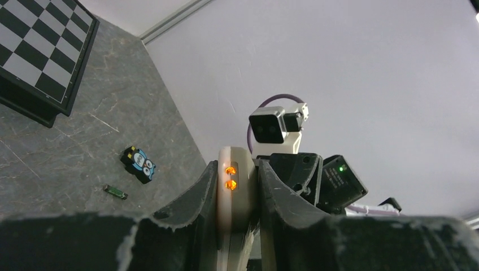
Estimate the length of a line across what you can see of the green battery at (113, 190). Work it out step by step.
True size: about 4.1 cm
Endpoints: (103, 186), (126, 197)
Apparent size = sqrt((126 - 103)^2 + (197 - 186)^2) = 25 px
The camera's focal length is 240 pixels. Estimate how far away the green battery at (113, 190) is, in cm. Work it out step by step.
Depth = focal length * true size / apparent size = 240 * 4.1 / 25 = 39.4 cm
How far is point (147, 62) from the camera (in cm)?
77.7
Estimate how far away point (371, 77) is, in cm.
75.3
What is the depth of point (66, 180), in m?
0.337
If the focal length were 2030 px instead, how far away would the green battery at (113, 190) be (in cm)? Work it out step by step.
Depth = focal length * true size / apparent size = 2030 * 4.1 / 25 = 332.9 cm
